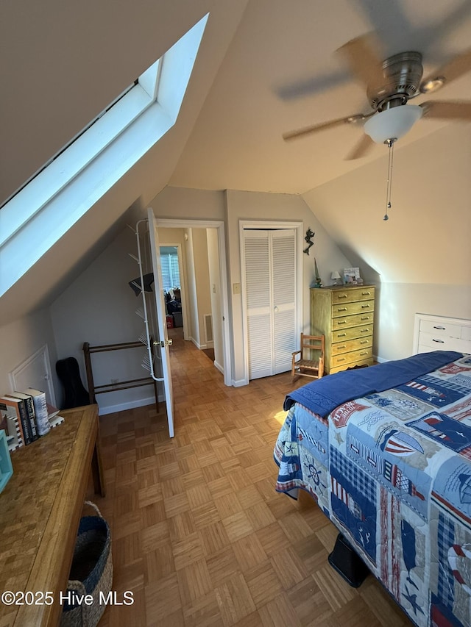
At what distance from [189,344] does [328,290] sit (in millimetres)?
3048

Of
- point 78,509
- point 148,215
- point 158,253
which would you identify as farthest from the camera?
point 158,253

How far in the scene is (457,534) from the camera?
2.56 ft

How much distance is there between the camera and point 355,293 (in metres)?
3.34

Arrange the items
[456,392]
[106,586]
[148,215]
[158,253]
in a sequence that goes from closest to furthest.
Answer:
[106,586], [456,392], [148,215], [158,253]

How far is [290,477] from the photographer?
1.50 metres

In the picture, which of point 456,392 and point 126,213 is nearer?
point 456,392

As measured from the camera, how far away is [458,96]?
4.83 ft

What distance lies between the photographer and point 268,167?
91.2 inches

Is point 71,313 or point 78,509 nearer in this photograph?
point 78,509

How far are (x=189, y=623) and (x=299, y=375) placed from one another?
261cm

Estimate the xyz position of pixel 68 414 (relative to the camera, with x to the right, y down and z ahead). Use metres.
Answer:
(-1.00, 0.60, 1.54)

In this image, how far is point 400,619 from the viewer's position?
109 centimetres

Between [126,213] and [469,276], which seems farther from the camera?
[469,276]

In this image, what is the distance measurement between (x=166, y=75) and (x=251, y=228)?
2021mm

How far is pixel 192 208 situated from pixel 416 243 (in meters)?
2.41

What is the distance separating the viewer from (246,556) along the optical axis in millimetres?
1361

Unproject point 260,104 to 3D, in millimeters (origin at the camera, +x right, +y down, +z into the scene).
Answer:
(139, -1148, 1410)

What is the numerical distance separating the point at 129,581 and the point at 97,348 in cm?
182

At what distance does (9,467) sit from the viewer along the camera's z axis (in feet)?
3.43

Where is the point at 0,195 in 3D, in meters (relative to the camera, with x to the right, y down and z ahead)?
(-0.67, -0.34, 0.74)

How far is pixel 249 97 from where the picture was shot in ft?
4.45

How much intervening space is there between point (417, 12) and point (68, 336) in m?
3.08
